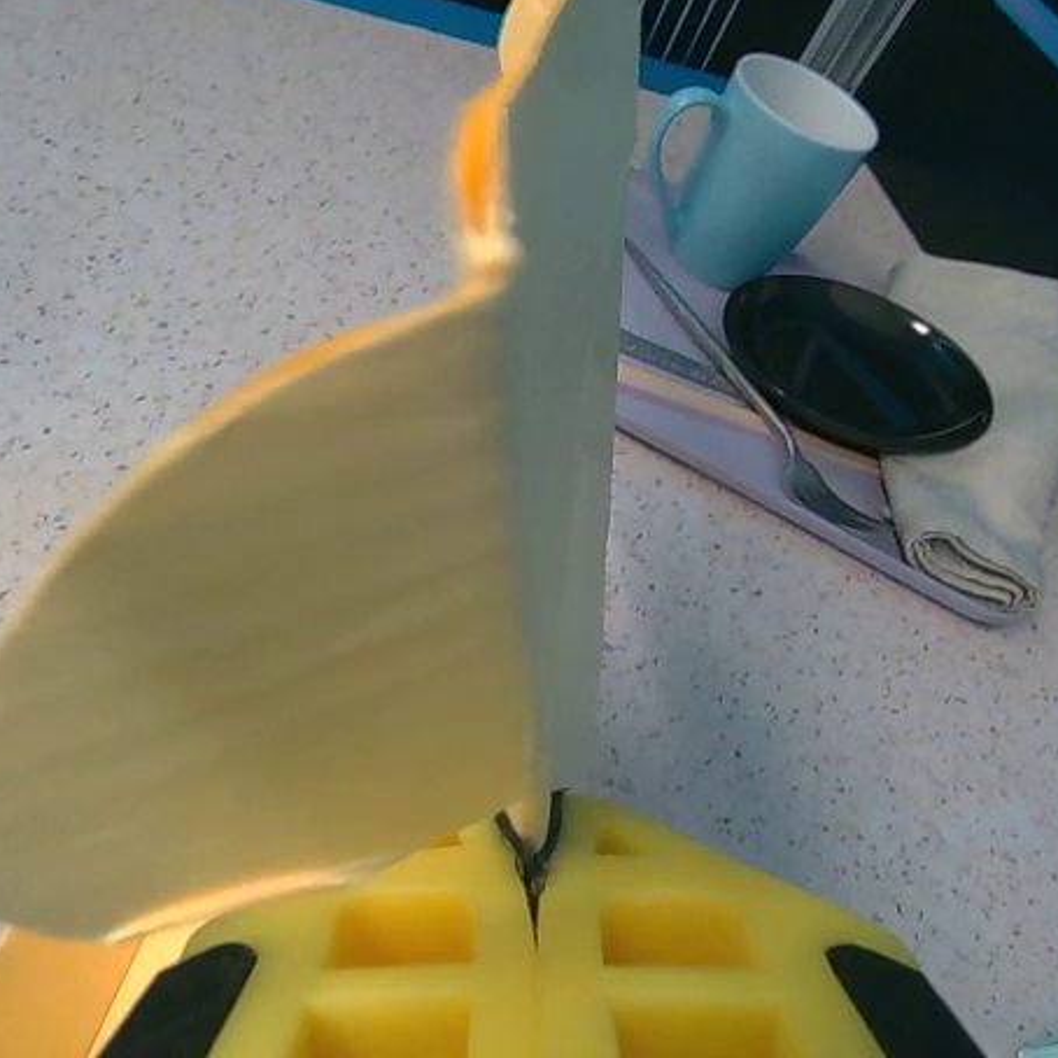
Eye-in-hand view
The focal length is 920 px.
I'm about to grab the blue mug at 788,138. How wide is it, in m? Around 0.102 meters across.
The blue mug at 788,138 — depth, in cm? The camera is 44.3 centimeters from the blue mug at 788,138.
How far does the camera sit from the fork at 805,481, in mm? The fork at 805,481 sits about 438 millimeters away.
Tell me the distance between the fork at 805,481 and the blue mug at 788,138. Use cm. I get 16.8 centimeters.
